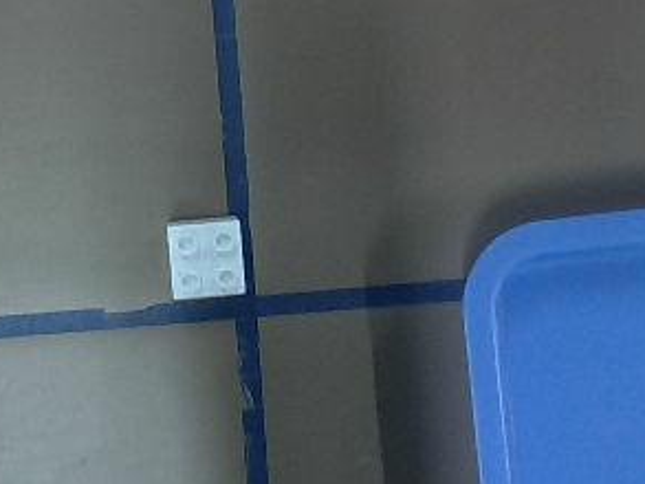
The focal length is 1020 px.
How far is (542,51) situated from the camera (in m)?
0.473

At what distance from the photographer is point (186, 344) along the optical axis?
1.524 ft

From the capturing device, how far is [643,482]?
50.0 centimetres

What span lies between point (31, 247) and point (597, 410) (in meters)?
0.269

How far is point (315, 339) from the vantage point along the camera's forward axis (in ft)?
1.551

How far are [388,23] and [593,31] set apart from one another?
0.092 m

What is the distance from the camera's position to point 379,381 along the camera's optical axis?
0.479 m

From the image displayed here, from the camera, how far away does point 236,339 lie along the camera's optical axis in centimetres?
46.8

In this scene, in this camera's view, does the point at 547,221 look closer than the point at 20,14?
No

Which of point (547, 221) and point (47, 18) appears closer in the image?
point (47, 18)

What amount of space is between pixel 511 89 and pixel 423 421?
6.17 inches

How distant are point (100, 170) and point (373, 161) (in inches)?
4.86

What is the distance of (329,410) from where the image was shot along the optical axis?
1.565 feet

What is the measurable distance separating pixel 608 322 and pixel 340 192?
0.136 metres

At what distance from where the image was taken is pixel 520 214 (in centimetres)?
48.0

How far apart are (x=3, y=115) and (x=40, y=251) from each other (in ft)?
0.209

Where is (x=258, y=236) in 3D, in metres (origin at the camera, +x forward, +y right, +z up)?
(0.465, -0.029, 0.003)

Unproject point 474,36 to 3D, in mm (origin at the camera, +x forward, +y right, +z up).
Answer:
(468, 68, 93)

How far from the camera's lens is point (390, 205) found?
1.546 feet

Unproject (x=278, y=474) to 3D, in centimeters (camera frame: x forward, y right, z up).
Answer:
(47.7, -2.1, -10.7)
